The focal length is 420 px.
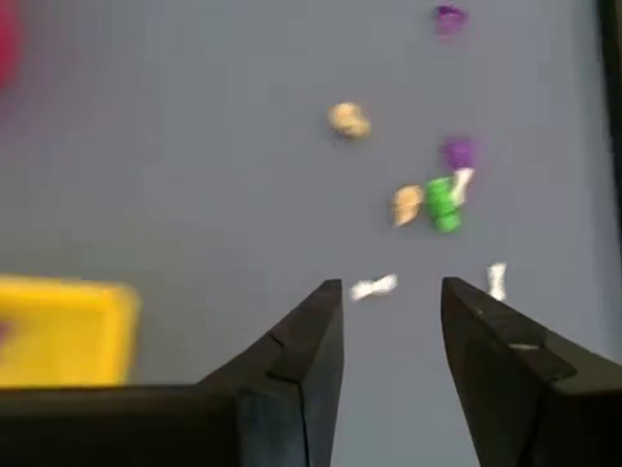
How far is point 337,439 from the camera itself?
24.1 cm

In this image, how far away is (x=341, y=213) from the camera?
257mm

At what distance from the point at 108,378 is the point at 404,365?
6.36 inches

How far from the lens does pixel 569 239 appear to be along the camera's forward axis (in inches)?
11.34

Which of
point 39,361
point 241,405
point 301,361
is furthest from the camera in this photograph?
point 39,361

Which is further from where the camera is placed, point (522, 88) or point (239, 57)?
point (522, 88)

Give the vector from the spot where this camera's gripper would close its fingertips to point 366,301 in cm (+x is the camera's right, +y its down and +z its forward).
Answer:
(1.4, 2.3, 14.6)

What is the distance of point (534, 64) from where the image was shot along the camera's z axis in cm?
29.8

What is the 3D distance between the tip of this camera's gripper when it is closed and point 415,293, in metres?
0.160

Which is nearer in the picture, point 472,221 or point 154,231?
point 154,231

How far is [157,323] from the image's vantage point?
230 mm

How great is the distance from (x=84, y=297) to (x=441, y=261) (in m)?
0.197

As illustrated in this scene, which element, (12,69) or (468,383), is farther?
(12,69)

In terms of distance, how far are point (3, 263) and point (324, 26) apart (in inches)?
8.77

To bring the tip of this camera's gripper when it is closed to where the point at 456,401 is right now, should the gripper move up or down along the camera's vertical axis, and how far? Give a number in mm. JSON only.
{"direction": "down", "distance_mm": 88}

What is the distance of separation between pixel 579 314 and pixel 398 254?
14.6 cm

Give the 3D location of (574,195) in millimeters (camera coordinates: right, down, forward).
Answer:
(195, -28, 293)

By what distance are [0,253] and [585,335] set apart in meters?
0.359

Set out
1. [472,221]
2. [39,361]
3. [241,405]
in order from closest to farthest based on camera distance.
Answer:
[241,405], [39,361], [472,221]

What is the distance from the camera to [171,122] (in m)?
0.243

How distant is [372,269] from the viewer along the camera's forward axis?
10.11 inches

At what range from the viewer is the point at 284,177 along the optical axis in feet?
0.827

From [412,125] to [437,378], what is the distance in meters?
0.164

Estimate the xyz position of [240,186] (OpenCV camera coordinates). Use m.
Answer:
(-0.040, -0.027, 0.246)

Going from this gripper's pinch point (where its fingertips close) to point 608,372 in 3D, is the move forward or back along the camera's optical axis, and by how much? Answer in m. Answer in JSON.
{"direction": "back", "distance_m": 0.051}

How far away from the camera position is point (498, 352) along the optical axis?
70 mm

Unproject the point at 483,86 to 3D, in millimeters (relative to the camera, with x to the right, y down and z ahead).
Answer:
(123, -105, 287)
